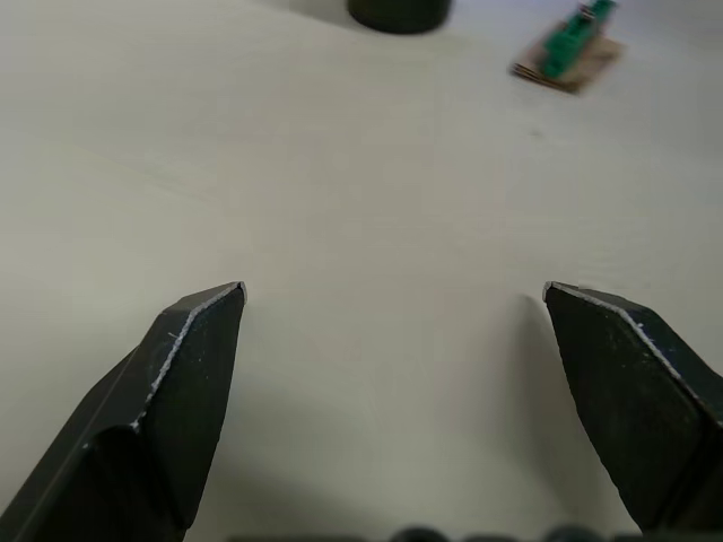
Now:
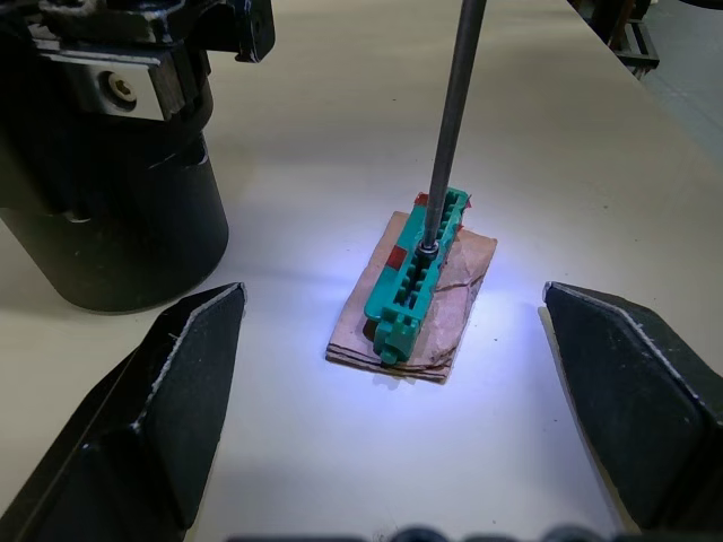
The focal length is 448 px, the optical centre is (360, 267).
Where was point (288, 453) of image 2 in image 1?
[496, 107]
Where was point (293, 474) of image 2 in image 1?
[499, 114]
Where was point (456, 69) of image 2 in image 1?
out of view
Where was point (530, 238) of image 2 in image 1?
[655, 56]
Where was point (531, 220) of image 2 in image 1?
[658, 48]
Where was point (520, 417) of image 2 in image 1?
[626, 123]
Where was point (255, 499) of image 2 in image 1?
[480, 117]
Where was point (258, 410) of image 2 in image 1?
[479, 90]
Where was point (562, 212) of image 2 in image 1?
[682, 47]
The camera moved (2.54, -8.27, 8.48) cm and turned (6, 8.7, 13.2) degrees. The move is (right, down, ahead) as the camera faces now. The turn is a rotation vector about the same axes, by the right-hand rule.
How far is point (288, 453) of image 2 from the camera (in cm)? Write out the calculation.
Match in image 1: (496, 107)
Lens distortion: small
Corrected for the turn = (496, 107) rotated by (-6, -8.7, -13.2) degrees = (390, 144)
Parallax in y = 144 − 453 = -309 px
Pixels from centre = 144 − 267 = -123 px
Depth = (focal length × move down − pixels from centre × move ahead) ÷ parallax = (448 × (-8.27) − (-123) × 8.48) ÷ (-309) = (-3704.96 − (-1043.04)) ÷ (-309) = -2661.92 ÷ (-309) = 8.6 cm
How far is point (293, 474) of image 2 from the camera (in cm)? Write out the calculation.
Match in image 1: (499, 114)
Lens distortion: small
Corrected for the turn = (499, 114) rotated by (-6, -8.7, -13.2) degrees = (394, 150)
Parallax in y = 150 − 474 = -324 px
Pixels from centre = 150 − 267 = -117 px
Depth = (focal length × move down − pixels from centre × move ahead) ÷ parallax = (448 × (-8.27) − (-117) × 8.48) ÷ (-324) = (-3704.96 − (-992.16)) ÷ (-324) = -2712.8 ÷ (-324) = 8.4 cm
